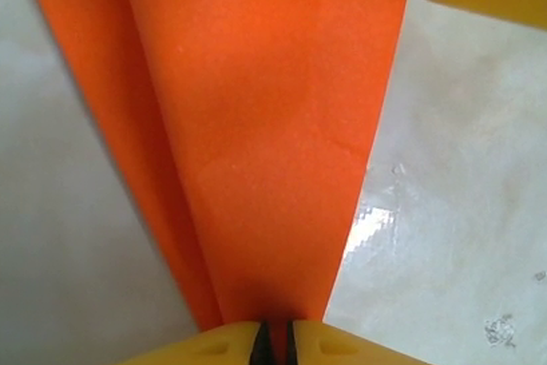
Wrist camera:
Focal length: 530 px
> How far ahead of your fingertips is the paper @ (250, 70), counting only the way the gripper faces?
0.7 cm
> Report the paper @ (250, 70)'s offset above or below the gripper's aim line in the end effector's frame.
up 4.9 cm
